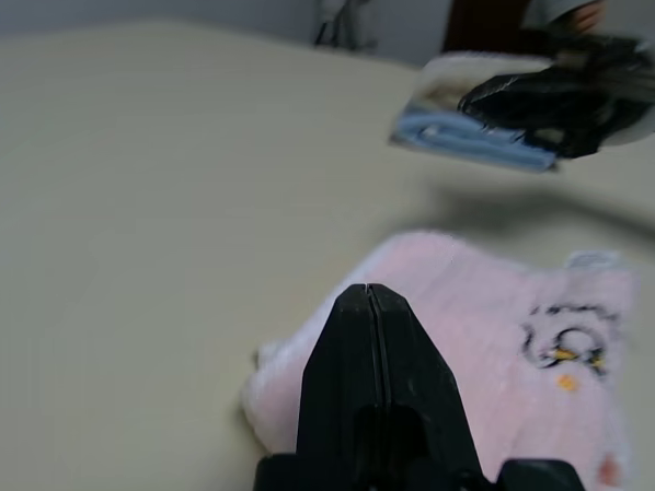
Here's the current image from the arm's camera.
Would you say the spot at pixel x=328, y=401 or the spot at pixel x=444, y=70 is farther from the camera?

spot at pixel x=444, y=70

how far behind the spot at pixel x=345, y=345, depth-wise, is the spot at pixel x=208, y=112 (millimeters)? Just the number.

416

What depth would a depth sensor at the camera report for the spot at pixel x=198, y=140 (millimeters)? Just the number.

438

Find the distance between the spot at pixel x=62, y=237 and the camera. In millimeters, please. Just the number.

288

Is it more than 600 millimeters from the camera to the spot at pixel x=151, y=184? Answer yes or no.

No.

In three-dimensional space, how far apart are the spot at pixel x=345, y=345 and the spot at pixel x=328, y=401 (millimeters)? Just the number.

14

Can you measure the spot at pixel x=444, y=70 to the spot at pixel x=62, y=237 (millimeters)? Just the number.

378

